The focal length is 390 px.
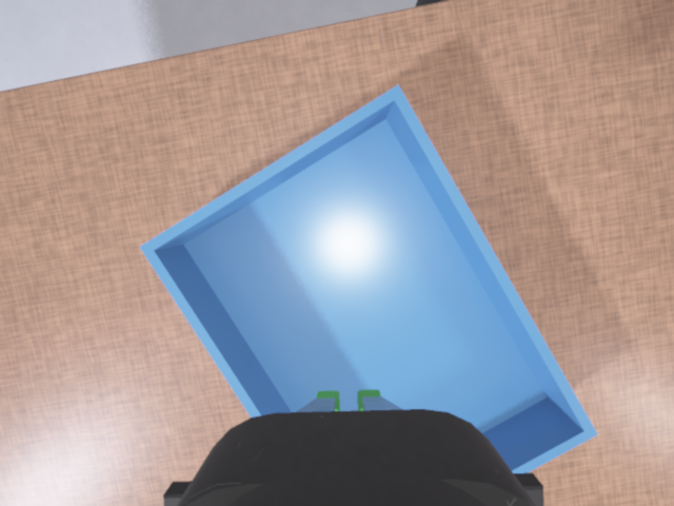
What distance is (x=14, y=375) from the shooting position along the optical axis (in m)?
0.35

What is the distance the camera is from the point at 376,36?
1.047 feet

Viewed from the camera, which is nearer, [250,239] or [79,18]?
[250,239]

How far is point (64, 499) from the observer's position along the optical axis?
363mm

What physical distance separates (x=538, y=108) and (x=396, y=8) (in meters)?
0.94

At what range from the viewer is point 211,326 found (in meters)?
0.30

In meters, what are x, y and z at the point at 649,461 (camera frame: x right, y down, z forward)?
(0.281, 0.187, 0.353)

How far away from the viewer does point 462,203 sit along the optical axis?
27.5cm

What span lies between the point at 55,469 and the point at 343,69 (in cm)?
44.1

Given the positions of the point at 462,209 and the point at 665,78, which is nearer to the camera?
the point at 462,209

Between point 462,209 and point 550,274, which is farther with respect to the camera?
point 550,274

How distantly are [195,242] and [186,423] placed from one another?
6.47 inches

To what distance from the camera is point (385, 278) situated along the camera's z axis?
13.22 inches

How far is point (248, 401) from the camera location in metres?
0.29

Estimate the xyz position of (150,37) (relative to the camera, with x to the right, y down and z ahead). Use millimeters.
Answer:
(-526, -606, 1101)

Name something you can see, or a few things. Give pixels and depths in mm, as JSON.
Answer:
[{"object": "bin", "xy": [368, 290], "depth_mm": 337}]

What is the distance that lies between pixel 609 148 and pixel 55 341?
0.51 meters

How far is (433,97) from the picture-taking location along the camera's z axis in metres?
0.32
